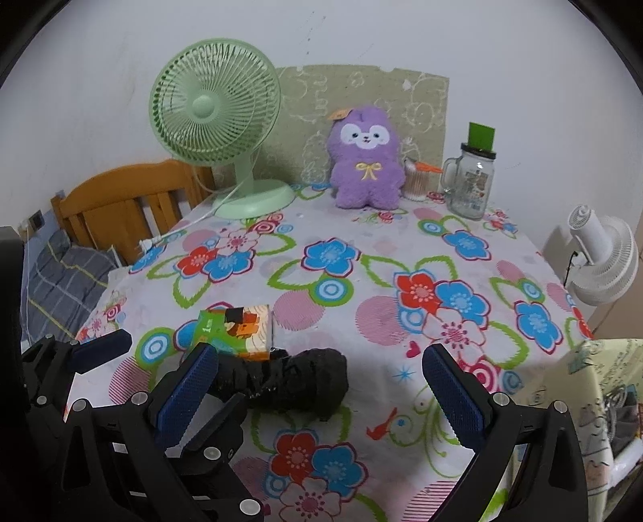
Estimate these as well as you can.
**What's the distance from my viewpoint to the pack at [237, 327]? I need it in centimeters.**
20.4

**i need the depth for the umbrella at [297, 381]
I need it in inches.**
6.2

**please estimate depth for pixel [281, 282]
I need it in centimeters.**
28.7

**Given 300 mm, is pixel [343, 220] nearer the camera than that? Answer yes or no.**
no

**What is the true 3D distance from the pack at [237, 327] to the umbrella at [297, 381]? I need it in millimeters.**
77

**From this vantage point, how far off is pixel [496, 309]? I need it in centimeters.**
23.4

